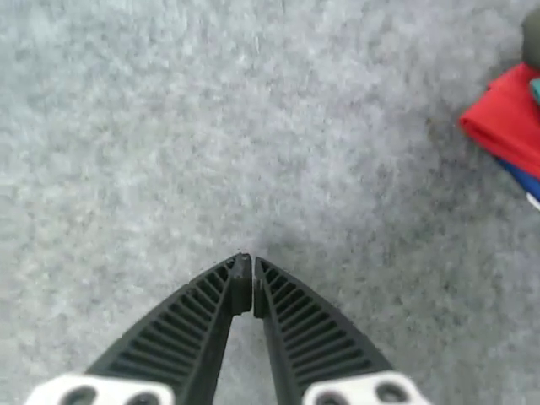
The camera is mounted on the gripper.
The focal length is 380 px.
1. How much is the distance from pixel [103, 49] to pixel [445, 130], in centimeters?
14.6 cm
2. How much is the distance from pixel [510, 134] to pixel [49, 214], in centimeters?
17.0 cm
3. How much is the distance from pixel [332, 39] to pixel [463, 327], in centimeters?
12.8 cm
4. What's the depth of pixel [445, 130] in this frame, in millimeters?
158 mm
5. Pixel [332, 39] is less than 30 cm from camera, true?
yes
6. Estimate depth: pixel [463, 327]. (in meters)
0.144 m
